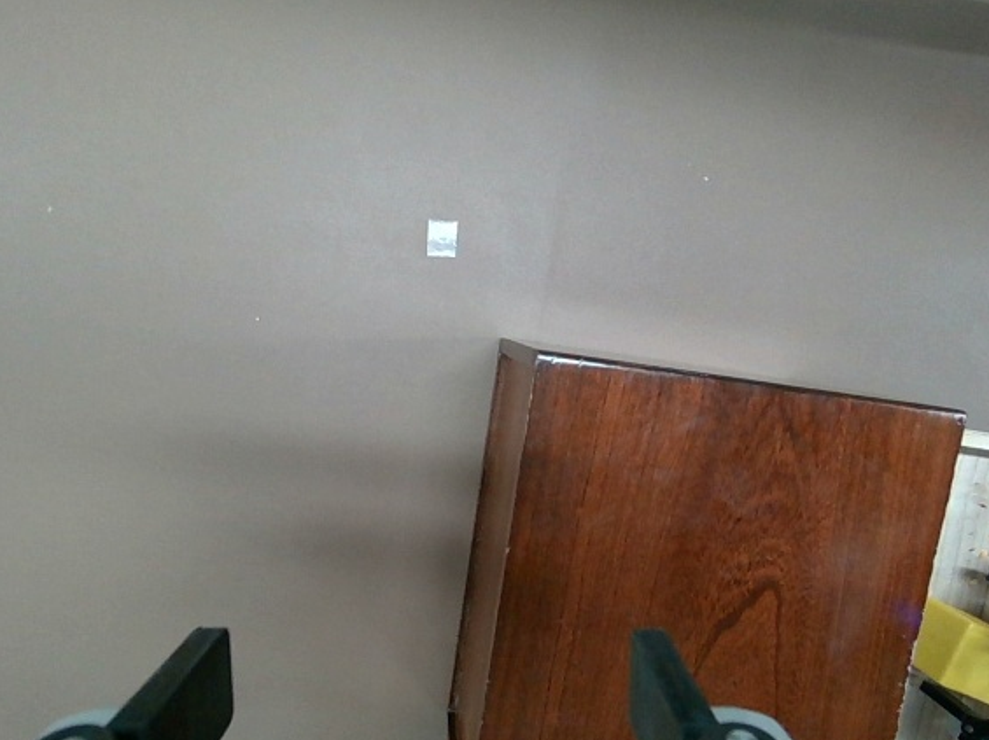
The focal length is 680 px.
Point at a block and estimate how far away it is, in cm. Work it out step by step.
Pixel: (965, 651)
Opposite edges: (946, 685), (979, 620)
Size in the image = sqrt((979 - 946)**2 + (685 - 620)**2) = 73 px
Real size ~ 5.0 cm
Distance = focal length * real size / size in the image = 680 * 5.0 / 73 = 46.6 cm
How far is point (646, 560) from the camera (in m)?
0.386
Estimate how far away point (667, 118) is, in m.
0.565
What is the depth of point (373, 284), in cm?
56.3
